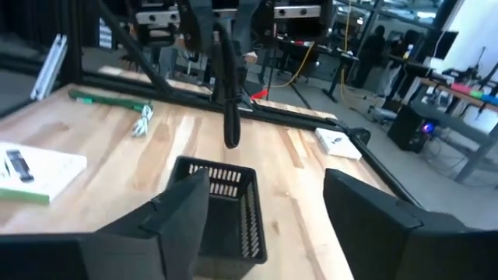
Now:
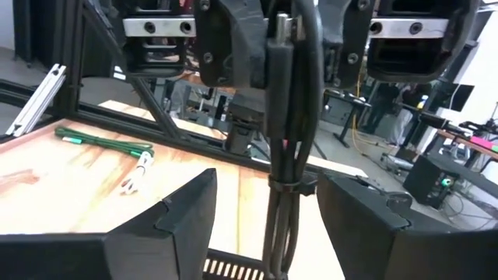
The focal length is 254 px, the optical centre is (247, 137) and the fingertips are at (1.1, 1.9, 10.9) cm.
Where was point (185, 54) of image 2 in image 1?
[174, 32]
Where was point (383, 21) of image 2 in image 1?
[285, 8]
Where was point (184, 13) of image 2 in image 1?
[171, 5]
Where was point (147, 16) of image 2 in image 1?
[150, 10]
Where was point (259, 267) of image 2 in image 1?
[237, 170]
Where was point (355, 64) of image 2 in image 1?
[269, 35]
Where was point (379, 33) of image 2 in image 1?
[284, 15]
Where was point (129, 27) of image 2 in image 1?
[140, 18]
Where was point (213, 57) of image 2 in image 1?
[191, 36]
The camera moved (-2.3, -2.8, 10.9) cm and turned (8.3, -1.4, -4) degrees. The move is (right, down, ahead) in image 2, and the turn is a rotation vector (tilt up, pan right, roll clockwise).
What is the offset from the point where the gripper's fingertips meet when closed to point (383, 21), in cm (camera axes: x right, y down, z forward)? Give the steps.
In image 1: (285, 8)
Lens distortion: small
With the camera's turn undone = (285, 8) rotated by (-8.3, 1.4, 4) degrees = (296, 54)
Shift in x = 296 − 383 = -87 px
Pixels from centre = 296 − 247 = 49 px
Depth = (focal length × move right − pixels from centre × move ahead) / shift = (254 × (-2.3) − 49 × 10.9) / (-87) = (-584.2 − 534.1) / (-87) = -1118.3 / (-87) = 12.9 cm
Right of the camera = (x − centre x) × depth / focal length = (383 − 247) × 12.9 / 254 = 6.9 cm
Down from the camera = (y − centre y) × depth / focal length = (21 − 137) × 12.9 / 254 = -5.9 cm
Offset = (right, down, depth) − fingertips = (6.9, -5.9, 12.9) − (1.1, 1.9, 10.9) = (5.8, -7.8, 2.0) cm
Would closing now pinch that exact spot? no
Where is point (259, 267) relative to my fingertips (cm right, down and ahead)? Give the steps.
In image 1: (237, 170)
Lens distortion: small
With the camera's turn undone = (237, 170) rotated by (-8.3, 1.4, 4) degrees = (239, 208)
Shift in y = 208 − 267 = -59 px
Pixels from centre = 208 − 137 = 71 px
Depth = (focal length × move down − pixels from centre × move ahead) / shift = (254 × (-2.8) − 71 × 10.9) / (-59) = (-711.2 − 773.9) / (-59) = -1485.1 / (-59) = 25.2 cm
Right of the camera = (x − centre x) × depth / focal length = (259 − 247) × 25.2 / 254 = 1.2 cm
Down from the camera = (y − centre y) × depth / focal length = (267 − 137) × 25.2 / 254 = 12.9 cm
Offset = (right, down, depth) − fingertips = (1.2, 12.9, 25.2) − (1.1, 1.9, 10.9) = (0.1, 11.0, 14.3) cm
Would closing now pinch that exact spot? no
